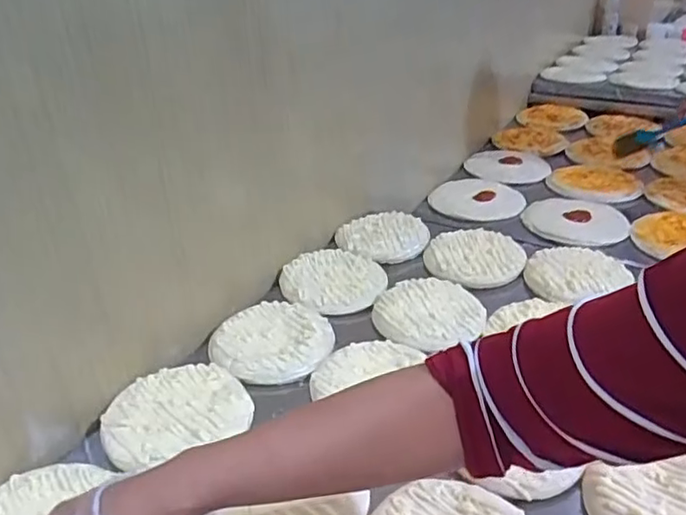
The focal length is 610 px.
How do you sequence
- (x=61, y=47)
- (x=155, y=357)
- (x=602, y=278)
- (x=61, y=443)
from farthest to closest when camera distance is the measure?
(x=602, y=278) > (x=155, y=357) > (x=61, y=443) > (x=61, y=47)

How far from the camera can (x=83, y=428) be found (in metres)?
0.662

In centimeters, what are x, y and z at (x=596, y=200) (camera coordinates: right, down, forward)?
(54.0, -12.2, 127.4)

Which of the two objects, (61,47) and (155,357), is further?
(155,357)

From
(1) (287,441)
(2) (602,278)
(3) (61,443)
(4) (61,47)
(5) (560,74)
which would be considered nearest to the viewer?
(1) (287,441)

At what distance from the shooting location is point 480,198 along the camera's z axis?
1.280 m

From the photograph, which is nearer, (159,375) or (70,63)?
(70,63)

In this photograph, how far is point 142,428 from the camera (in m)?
0.626

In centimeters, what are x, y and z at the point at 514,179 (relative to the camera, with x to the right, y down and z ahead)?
(39.5, -17.9, 138.1)

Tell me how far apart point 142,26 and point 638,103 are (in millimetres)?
1572

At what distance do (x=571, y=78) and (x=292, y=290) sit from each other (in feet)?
4.964

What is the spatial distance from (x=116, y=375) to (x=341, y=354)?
0.824 ft

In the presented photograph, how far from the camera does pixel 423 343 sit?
2.433 feet

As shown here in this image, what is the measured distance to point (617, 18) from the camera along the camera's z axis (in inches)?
100.48

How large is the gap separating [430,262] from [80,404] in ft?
1.641

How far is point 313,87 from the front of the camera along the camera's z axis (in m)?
0.952

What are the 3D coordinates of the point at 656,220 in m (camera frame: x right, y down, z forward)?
(0.608, -0.072, 1.154)

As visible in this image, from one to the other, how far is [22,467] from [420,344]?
0.434 meters

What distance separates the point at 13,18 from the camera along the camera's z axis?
0.517 meters

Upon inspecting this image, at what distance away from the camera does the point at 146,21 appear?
70.5 centimetres

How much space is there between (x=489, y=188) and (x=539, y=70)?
0.882m

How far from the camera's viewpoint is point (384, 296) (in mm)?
819

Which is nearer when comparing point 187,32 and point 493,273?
point 187,32
